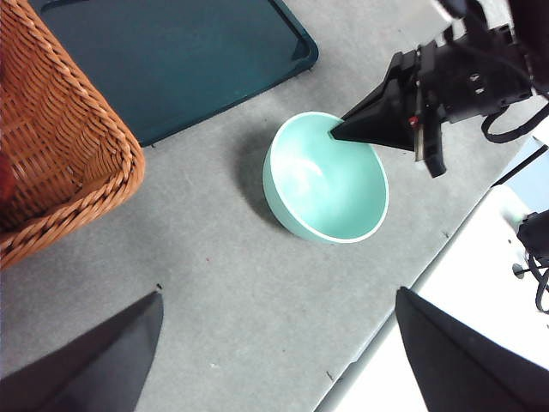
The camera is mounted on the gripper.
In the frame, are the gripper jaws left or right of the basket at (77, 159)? Right
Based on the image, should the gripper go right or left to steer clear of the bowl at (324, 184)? Left
